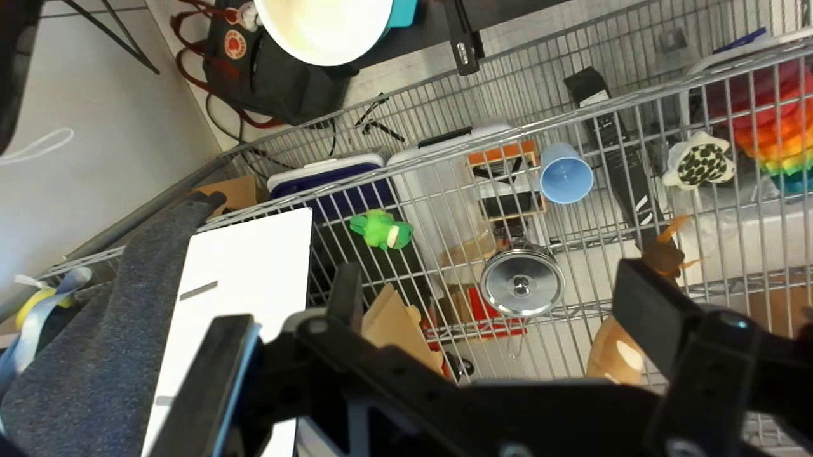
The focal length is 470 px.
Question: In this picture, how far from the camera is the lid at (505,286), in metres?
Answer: Depth: 0.585 metres.

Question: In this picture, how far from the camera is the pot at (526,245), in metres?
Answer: Depth: 0.567 metres.

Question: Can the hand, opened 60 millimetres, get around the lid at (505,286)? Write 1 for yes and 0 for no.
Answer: 0

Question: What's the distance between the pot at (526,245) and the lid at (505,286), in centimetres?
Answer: Roughly 5.9 centimetres.

